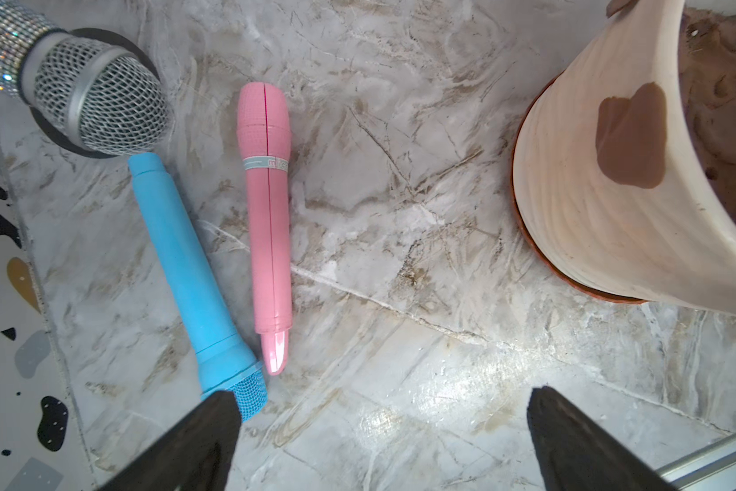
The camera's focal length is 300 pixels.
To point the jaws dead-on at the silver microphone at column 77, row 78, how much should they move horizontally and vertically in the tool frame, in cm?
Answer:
13.7 left and 8.7 up
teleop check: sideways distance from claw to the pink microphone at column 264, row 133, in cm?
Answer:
10.1 left
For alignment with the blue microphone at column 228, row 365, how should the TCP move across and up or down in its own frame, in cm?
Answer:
12.7 left and 11.1 down
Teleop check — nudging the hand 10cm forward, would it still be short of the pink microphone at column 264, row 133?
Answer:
yes
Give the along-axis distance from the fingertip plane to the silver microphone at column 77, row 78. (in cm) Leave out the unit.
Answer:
8.6
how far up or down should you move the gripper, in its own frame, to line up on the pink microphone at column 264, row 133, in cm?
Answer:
4.6 up
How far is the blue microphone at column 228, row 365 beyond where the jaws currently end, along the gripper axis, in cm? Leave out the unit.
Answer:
11.0
